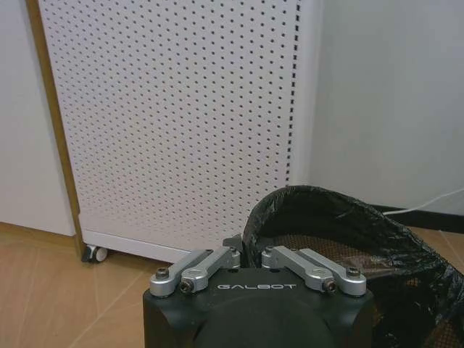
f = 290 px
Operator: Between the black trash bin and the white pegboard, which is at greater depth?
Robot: Given the black trash bin and the white pegboard, the farther one from the lens is the white pegboard.
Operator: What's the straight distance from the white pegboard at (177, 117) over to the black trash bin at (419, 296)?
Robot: The distance separating the white pegboard at (177, 117) and the black trash bin at (419, 296) is roughly 45.7cm.
